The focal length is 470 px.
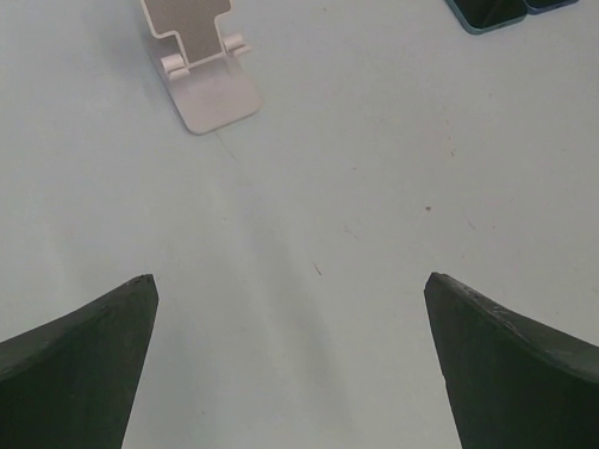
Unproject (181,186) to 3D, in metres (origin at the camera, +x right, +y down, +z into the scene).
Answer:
(-0.092, -0.030, 0.363)

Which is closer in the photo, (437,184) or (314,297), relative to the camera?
(314,297)

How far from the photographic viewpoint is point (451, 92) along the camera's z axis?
0.418 meters

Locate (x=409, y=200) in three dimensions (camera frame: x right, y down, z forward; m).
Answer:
(0.089, -0.019, 0.377)

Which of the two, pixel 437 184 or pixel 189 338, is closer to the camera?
pixel 189 338

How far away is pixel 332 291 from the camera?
13.58 inches

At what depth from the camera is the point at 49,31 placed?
15.83 inches

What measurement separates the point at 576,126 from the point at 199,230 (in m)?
0.345

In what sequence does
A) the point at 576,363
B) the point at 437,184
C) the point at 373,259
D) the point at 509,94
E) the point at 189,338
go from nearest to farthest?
the point at 576,363, the point at 189,338, the point at 373,259, the point at 437,184, the point at 509,94

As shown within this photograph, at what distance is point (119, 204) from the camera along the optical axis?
353mm

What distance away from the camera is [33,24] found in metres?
0.403

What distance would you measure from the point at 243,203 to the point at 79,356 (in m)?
0.268

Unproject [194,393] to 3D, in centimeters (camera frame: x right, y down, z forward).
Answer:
(-7.0, 11.3, 31.2)

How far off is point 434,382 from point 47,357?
11.58 inches

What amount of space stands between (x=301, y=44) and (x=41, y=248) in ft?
0.909

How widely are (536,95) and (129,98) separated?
0.363 m

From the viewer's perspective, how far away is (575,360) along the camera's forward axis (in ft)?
0.251

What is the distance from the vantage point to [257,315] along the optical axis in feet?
1.096

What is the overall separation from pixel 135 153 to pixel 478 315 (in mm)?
324

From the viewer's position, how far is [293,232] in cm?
35.8

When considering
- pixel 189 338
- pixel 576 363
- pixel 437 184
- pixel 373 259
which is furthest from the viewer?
pixel 437 184

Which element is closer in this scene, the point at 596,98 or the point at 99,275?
the point at 99,275

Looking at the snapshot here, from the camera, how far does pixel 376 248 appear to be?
36.0cm
